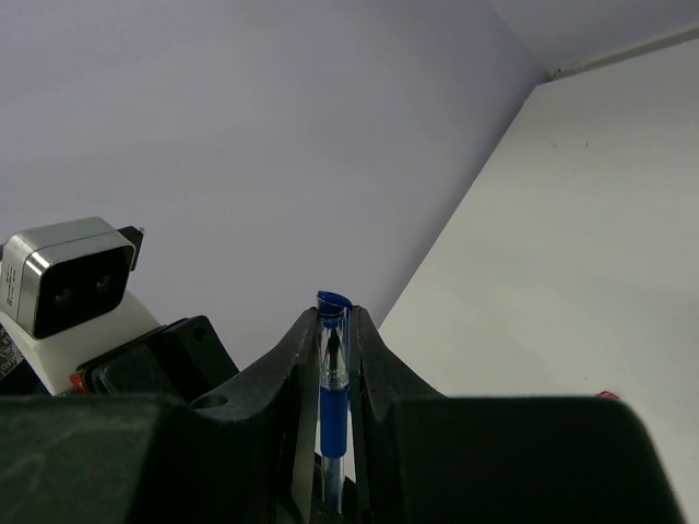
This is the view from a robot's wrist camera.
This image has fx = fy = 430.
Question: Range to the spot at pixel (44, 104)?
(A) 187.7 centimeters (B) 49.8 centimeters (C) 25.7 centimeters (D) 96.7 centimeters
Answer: B

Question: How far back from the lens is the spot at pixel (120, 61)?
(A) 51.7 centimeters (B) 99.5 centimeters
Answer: A

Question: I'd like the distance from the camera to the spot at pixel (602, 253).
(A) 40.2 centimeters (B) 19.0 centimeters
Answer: A

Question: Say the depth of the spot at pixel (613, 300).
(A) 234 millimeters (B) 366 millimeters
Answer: B

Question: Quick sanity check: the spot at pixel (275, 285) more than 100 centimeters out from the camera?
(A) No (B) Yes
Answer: A

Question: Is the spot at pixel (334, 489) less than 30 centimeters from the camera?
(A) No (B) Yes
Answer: B

